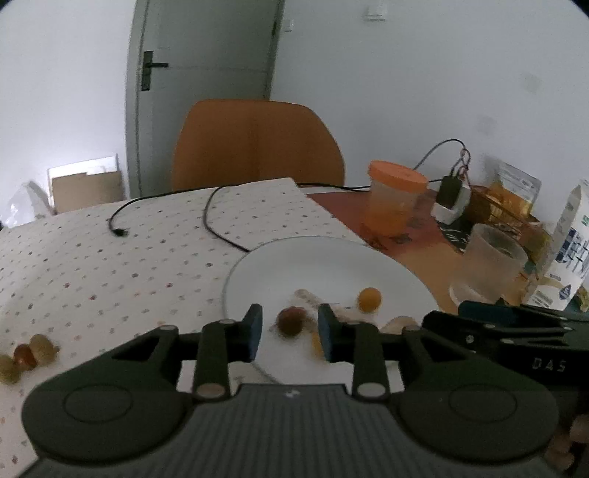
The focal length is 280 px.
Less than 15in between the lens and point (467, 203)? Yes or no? No
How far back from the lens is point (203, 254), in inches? ~13in
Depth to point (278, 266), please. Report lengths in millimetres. ~285mm
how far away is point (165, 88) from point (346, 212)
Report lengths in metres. ~1.34m
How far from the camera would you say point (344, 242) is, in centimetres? ~32cm
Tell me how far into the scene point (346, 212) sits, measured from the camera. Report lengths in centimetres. ~49cm
